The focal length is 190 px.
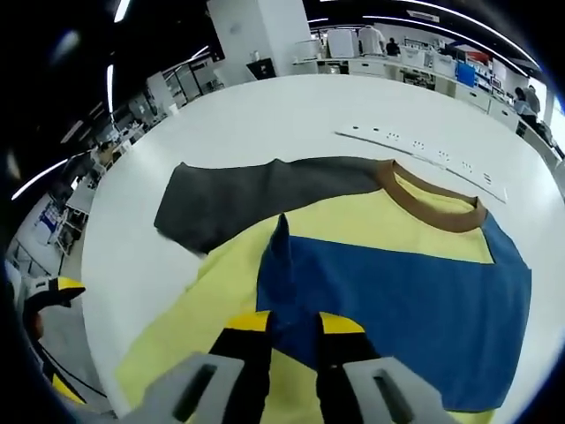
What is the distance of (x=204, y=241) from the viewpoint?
173mm

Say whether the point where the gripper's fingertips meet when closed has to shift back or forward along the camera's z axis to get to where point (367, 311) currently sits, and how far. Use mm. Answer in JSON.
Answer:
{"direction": "back", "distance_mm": 19}

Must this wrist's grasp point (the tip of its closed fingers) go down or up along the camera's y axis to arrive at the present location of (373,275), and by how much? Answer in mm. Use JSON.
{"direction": "up", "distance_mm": 20}

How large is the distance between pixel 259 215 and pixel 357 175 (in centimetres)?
11.0

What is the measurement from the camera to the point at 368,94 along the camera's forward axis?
378 millimetres

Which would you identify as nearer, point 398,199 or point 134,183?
point 398,199

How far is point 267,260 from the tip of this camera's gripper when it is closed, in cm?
4.6

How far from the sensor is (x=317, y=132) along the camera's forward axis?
0.890 ft

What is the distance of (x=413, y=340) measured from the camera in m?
0.087

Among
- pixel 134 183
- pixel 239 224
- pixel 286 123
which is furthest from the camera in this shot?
pixel 134 183

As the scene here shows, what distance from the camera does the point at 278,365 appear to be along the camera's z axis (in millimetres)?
101

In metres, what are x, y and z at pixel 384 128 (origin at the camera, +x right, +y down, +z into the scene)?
(0.154, -0.163, 0.248)

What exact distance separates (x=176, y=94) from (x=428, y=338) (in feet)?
22.431

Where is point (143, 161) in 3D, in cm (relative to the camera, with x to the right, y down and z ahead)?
(-51.0, -22.7, 46.1)

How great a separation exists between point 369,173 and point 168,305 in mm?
251

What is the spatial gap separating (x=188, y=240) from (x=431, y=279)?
233mm

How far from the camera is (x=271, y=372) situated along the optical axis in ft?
0.323

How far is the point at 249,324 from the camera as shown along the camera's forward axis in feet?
0.302

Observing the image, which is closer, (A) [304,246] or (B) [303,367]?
(B) [303,367]

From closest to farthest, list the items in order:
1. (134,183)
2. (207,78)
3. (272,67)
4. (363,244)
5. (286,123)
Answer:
(363,244) < (286,123) < (134,183) < (272,67) < (207,78)

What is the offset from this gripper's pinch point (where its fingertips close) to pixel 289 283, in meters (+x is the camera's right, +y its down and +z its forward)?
(-0.013, -0.014, 0.004)

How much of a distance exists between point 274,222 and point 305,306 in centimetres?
8.1

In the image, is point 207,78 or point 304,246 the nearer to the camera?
point 304,246

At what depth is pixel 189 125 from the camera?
20.80 inches

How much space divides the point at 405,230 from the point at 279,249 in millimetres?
109

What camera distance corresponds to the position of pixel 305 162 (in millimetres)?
216

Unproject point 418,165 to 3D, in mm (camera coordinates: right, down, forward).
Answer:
(162, -78, 187)
